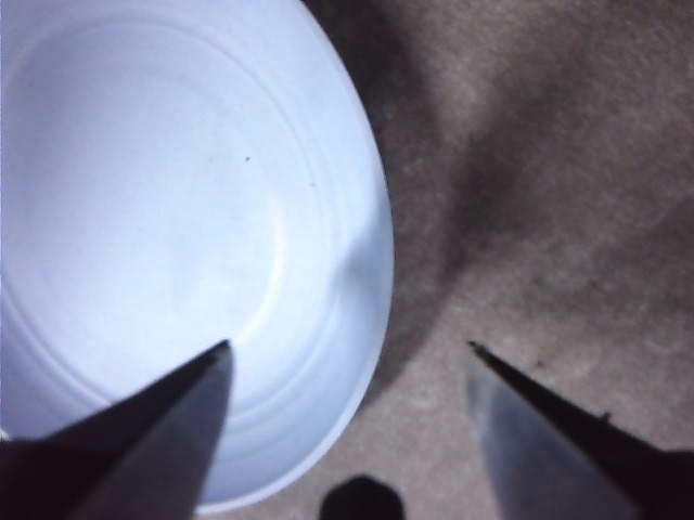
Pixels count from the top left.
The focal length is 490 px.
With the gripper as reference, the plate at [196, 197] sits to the left.
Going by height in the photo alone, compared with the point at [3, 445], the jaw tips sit higher.
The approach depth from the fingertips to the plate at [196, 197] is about 5.1 centimetres.
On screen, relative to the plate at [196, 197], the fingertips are lower.
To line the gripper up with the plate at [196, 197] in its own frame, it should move 5.5 centimetres to the left and 3.1 centimetres up.
